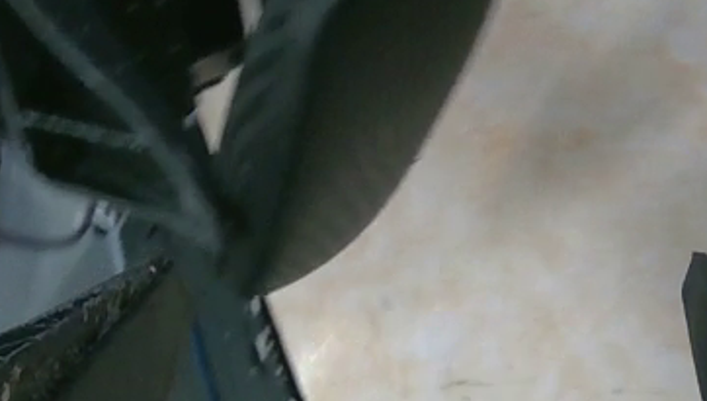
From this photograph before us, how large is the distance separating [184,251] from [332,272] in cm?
16.6

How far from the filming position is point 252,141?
0.19 m

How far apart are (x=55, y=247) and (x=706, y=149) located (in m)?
0.63

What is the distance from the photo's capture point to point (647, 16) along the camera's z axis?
1.102 feet

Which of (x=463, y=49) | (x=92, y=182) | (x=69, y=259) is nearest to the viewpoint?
(x=463, y=49)

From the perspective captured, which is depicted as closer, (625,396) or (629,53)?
(625,396)

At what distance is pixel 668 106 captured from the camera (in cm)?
31.8

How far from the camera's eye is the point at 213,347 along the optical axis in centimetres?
54.0

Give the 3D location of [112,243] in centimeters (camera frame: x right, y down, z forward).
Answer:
(-18.7, 3.3, 69.6)

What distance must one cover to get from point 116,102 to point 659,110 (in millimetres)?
205

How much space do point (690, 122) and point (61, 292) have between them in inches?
23.18

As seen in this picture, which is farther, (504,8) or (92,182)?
(504,8)

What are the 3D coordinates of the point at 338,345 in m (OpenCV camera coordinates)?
(-0.006, 0.075, 0.451)

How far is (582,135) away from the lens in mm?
350

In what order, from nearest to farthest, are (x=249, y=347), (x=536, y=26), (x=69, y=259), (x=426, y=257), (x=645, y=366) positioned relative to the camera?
(x=645, y=366) < (x=536, y=26) < (x=426, y=257) < (x=249, y=347) < (x=69, y=259)

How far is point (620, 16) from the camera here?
0.35 meters

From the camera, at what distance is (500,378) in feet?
1.18

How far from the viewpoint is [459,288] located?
389mm

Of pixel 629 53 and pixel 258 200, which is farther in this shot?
pixel 629 53

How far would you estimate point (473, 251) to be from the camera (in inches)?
15.25

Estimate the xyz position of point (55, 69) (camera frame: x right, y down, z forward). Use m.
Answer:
(-0.083, -0.037, 0.247)

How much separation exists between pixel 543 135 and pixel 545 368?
0.10m
